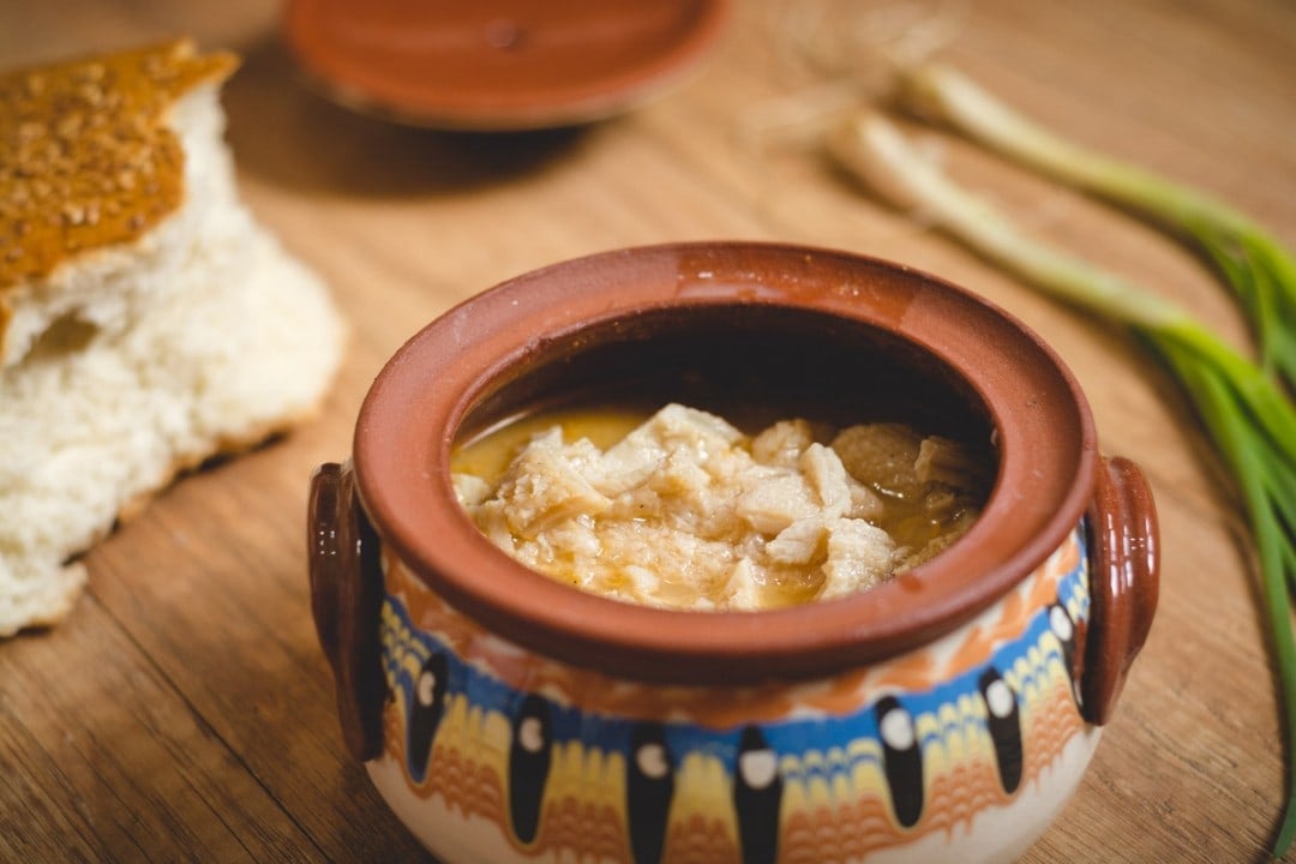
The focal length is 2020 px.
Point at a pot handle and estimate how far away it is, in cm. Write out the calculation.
Position in the image: (347, 604)
Endpoints: (329, 463), (366, 760)
Size in the image = √((366 − 329)² + (760 − 463)²) = 299 px
Physical size ≈ 4.7 cm
Depth = focal length × physical size / size in the image = 2020 × 4.7 / 299 = 31.8 cm
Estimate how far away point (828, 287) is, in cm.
35.4
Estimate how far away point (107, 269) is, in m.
0.42
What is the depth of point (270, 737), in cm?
37.8
